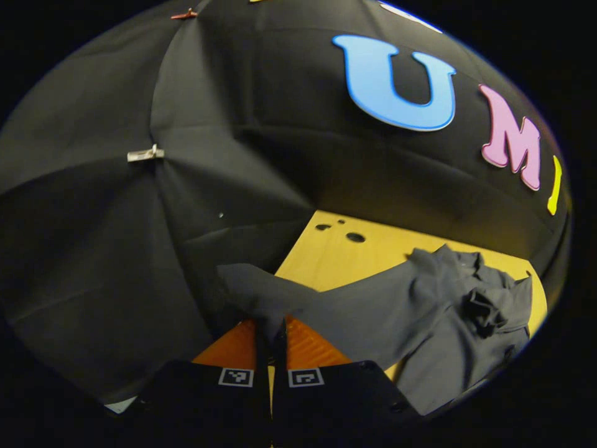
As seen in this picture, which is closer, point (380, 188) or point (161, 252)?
point (161, 252)

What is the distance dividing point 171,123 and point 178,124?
0.017m

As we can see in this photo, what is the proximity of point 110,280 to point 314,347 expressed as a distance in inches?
18.34

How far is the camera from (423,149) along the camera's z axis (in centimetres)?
39.2

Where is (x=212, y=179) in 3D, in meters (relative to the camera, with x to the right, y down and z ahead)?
(-0.219, -0.133, 0.467)

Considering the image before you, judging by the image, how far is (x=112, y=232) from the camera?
286 mm

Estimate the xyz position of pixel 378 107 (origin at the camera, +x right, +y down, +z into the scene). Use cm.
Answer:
(19.4, -29.9, 35.8)

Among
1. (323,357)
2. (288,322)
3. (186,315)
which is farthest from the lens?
(186,315)

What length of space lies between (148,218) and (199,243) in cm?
16.8

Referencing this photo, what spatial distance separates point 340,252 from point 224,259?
1.105ft

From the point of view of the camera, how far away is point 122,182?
0.956 feet

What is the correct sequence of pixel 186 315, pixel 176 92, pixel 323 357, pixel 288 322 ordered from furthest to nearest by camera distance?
pixel 186 315, pixel 176 92, pixel 288 322, pixel 323 357

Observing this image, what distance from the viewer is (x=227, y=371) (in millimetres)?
59

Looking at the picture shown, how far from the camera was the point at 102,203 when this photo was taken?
252mm

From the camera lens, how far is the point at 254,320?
0.120 meters

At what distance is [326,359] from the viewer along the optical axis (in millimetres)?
78

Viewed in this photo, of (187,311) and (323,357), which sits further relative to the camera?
(187,311)

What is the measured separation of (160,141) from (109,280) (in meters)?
0.392

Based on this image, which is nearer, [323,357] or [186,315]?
[323,357]

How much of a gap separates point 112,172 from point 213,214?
0.982ft

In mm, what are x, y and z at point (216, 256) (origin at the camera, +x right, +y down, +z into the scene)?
(-238, 106, 536)

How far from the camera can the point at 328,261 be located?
416 mm

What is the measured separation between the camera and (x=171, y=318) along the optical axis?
17.32 inches
